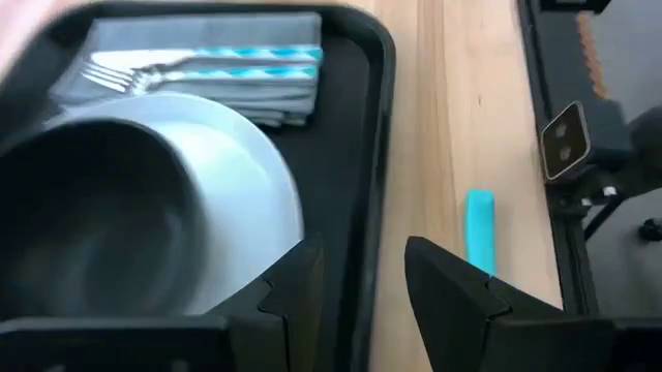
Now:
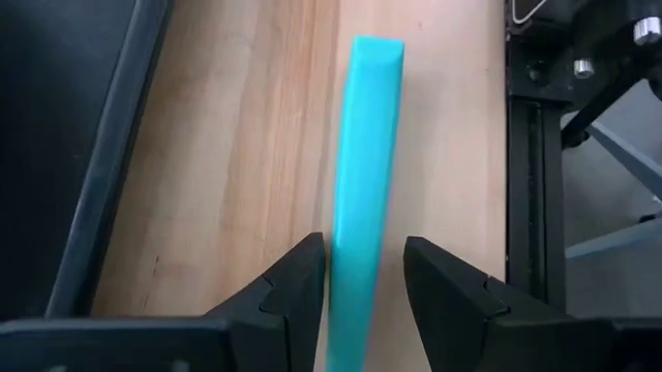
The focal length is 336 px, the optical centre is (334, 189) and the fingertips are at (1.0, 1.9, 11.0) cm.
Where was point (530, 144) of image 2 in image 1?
[566, 235]
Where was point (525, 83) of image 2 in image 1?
[559, 206]
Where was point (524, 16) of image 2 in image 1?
[553, 176]
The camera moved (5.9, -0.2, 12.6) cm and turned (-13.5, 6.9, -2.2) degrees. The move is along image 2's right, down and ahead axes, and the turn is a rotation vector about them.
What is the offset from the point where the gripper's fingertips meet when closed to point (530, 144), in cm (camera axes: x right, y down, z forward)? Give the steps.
Match in image 1: (566, 235)
Lens distortion: small, but the parallax is too slight for a reliable depth
Estimated depth ≈ 11.7 cm
Right of the camera = (x − centre x) × depth / focal length = (530 − 334) × 11.7 / 336 = 6.8 cm
Down from the camera = (y − centre y) × depth / focal length = (144 − 189) × 11.7 / 336 = -1.6 cm
From the fingertips = (right, down, depth) − fingertips = (6.8, -1.6, 11.7) − (1.0, 1.9, 11.0) = (5.8, -3.5, 0.7) cm
Would the fingertips close on that exact spot? no
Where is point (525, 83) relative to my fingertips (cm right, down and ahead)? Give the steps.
Match in image 1: (559, 206)
Lens distortion: small
Without the rotation = (559, 206) rotated by (13.5, -6.9, 2.2) degrees = (508, 135)
Parallax in y = 135 − 83 = 52 px
Pixels from centre = 135 − 189 = -54 px
Depth = (focal length × move down − pixels from centre × move ahead) / parallax = (336 × (-0.2) − (-54) × 12.6) / 52 = (-67.2 − (-680.4)) / 52 = 613.2 / 52 = 11.8 cm
Right of the camera = (x − centre x) × depth / focal length = (525 − 334) × 11.8 / 336 = 6.7 cm
Down from the camera = (y − centre y) × depth / focal length = (83 − 189) × 11.8 / 336 = -3.7 cm
From the fingertips = (right, down, depth) − fingertips = (6.7, -3.7, 11.8) − (1.0, 1.9, 11.0) = (5.7, -5.6, 0.8) cm
Would the fingertips close on that exact spot? no
